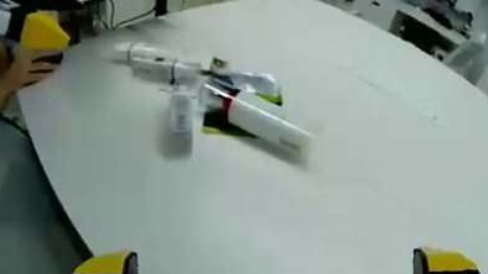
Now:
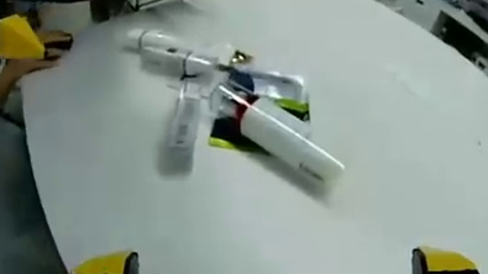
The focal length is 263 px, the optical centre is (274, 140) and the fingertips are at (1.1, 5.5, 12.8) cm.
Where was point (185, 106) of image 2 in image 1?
[180, 102]
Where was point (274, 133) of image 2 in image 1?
[256, 118]
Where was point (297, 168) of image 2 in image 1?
[277, 143]
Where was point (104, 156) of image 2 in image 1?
[111, 148]
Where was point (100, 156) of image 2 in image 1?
[107, 148]
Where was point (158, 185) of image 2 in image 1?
[161, 167]
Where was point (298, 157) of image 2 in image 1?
[277, 134]
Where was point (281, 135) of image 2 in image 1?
[261, 119]
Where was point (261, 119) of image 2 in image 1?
[244, 107]
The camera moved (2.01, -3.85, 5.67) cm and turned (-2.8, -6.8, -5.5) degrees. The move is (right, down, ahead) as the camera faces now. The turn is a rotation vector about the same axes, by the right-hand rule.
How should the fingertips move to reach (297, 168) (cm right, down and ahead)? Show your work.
In image 1: (277, 143)
Lens distortion: small
With the camera's turn undone = (277, 143) rotated by (2.8, 6.8, 5.5) degrees = (309, 132)
Shift in y = 132 - 168 = -36 px
Pixels from centre = 132 - 140 = -8 px
Depth = (focal length · move down - pixels from centre · move ahead) / shift = (263 · (-3.85) - (-8) · 5.67) / (-36) = (-1012.55 - (-45.36)) / (-36) = -967.19 / (-36) = 26.9 cm
Right of the camera = (x - centre x) · depth / focal length = (297 - 274) · 26.9 / 263 = 2.4 cm
Down from the camera = (y - centre y) · depth / focal length = (168 - 140) · 26.9 / 263 = 2.9 cm
From the fingertips = (right, down, depth) - fingertips = (2.4, 2.9, 26.9) - (1.1, 5.5, 12.8) = (1.3, -2.6, 14.1) cm
If I closed now, would that point be between the fingertips? no
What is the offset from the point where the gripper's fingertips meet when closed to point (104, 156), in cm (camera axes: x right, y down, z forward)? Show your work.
In image 1: (111, 148)
Lens distortion: large, but it mostly cancels out here
With the camera's turn undone = (111, 148) rotated by (2.8, 6.8, 5.5) degrees = (152, 122)
Shift in x = 152 - 104 = 48 px
Pixels from centre = 152 - 274 = -122 px
Depth = (focal length · move right - pixels from centre · move ahead) / shift = (263 · 2.01 - (-122) · 5.67) / 48 = (528.63 - (-691.74)) / 48 = 1220.37 / 48 = 25.4 cm
Right of the camera ≈ -19.4 cm
Down from the camera ≈ 1.8 cm
From the fingertips = (right, down, depth) - fingertips = (-19.4, 1.8, 25.4) - (1.1, 5.5, 12.8) = (-20.5, -3.7, 12.6) cm
If I closed now, would that point be between the fingertips? no
